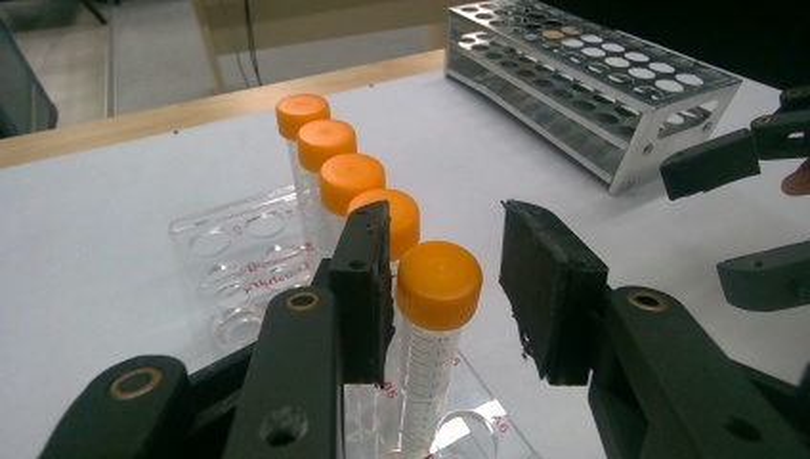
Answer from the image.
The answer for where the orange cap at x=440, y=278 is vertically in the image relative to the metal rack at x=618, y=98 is down.
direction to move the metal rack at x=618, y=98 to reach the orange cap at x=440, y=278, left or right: left
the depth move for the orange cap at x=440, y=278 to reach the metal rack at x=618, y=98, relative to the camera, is farther
